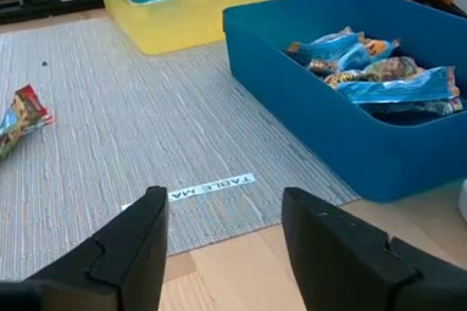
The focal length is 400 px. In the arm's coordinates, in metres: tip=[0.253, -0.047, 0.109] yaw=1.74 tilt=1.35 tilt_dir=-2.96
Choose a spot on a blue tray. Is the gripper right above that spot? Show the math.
Blue tray: pixel (396, 157)
Where the gripper would land: below the image
Offset right in the image ≈ 0.109 m
Offset up in the image ≈ 0.111 m
Image right, in the arm's axes = (cos(yaw), sin(yaw)) = (cos(1.74), sin(1.74)) = (-0.168, 0.986)
Image up, in the arm's axes = (-sin(yaw), cos(yaw)) = (-0.986, -0.168)
Move = offset right × image right + offset up × image up = 0.109 × (-0.168, 0.986) + 0.111 × (-0.986, -0.168) = (-0.128, 0.089) m
Goal = tip + move = (0.253, -0.047) + (-0.128, 0.089) = (0.125, 0.042) m
Distance to move = √((-0.128)² + 0.089²) = 0.156 m
Lined up (within 0.02 m)? 0.156 ≥ 0.02, so no
